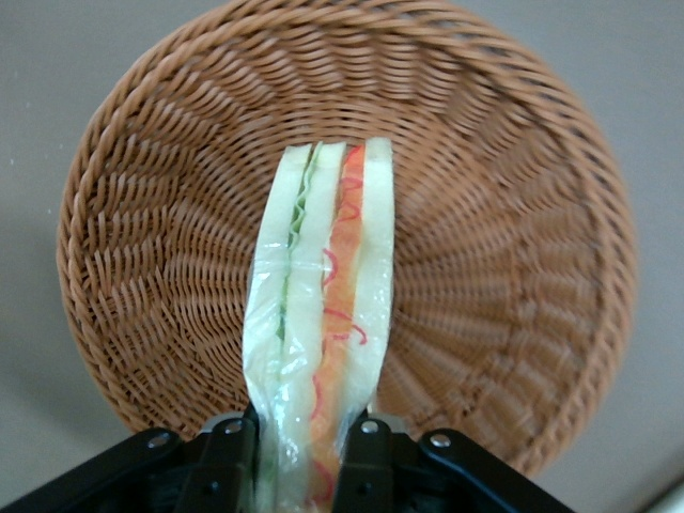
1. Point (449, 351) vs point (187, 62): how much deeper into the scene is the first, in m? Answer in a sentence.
Relative to the camera, point (449, 351) is deeper than point (187, 62) by 0.072 metres.
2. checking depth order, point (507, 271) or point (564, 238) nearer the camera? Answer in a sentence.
In the comparison between point (507, 271) and point (564, 238), the closer to the camera is point (564, 238).
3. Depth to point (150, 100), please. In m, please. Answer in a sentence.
The camera depth at point (150, 100) is 0.194 metres.
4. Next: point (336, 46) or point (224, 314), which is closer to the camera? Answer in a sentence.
In this photo, of point (336, 46) and point (224, 314), the one closer to the camera is point (336, 46).
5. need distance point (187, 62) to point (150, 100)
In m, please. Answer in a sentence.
The estimated distance from point (150, 100) to point (187, 62) is 0.027 metres.
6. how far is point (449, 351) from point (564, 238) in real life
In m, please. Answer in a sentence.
In the real scene, point (564, 238) and point (449, 351) are separated by 0.095 metres, point to point.
